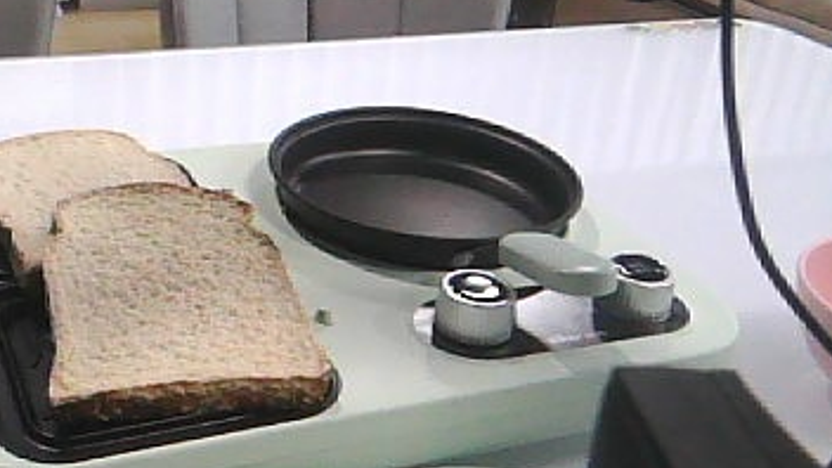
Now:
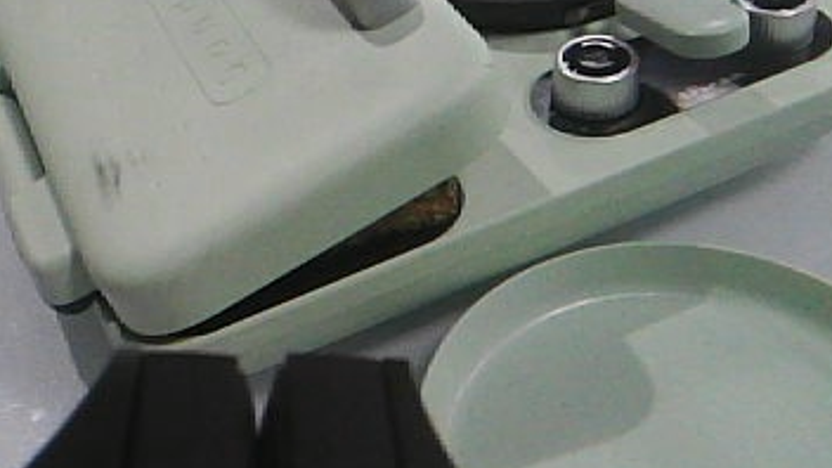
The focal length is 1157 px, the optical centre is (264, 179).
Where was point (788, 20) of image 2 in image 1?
[649, 291]
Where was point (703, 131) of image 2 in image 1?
[567, 370]
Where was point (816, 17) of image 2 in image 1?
[673, 300]
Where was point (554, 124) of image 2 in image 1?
[433, 341]
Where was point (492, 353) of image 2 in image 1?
out of view
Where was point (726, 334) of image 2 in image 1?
out of view
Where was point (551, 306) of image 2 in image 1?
out of view
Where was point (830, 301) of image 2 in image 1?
out of view
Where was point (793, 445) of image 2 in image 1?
out of view
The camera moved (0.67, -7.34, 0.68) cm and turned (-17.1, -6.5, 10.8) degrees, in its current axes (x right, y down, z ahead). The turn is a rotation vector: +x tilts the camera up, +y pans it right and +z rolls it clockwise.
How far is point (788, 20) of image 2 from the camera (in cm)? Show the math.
Same point in image 1: (649, 291)
Lens distortion: small
Without the rotation = (649, 291) rotated by (17.1, 6.5, -10.8) degrees = (795, -153)
Shift in y = -153 − 20 = -173 px
Pixels from centre = -153 − 179 = -332 px
Depth = (focal length × move down − pixels from centre × move ahead) / shift = (1157 × (-7.34) − (-332) × 0.68) / (-173) = (-8492.38 − (-225.76)) / (-173) = -8266.62 / (-173) = 47.8 cm
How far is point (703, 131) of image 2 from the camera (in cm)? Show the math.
Same point in image 1: (567, 370)
Lens distortion: small
Without the rotation = (567, 370) rotated by (17.1, 6.5, -10.8) degrees = (712, -51)
Shift in y = -51 − 131 = -182 px
Pixels from centre = -51 − 179 = -230 px
Depth = (focal length × move down − pixels from centre × move ahead) / shift = (1157 × (-7.34) − (-230) × 0.68) / (-182) = (-8492.38 − (-156.4)) / (-182) = -8335.98 / (-182) = 45.8 cm
